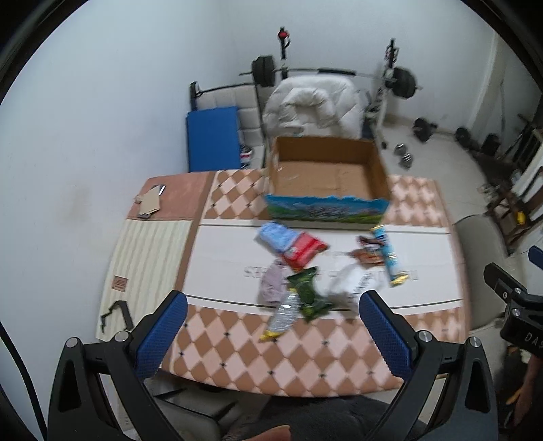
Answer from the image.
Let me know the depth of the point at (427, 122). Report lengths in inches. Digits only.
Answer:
59.5
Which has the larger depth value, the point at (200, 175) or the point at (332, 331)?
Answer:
point at (200, 175)
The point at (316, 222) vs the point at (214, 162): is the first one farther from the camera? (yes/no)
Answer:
no
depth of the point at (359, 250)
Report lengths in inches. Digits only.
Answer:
20.3
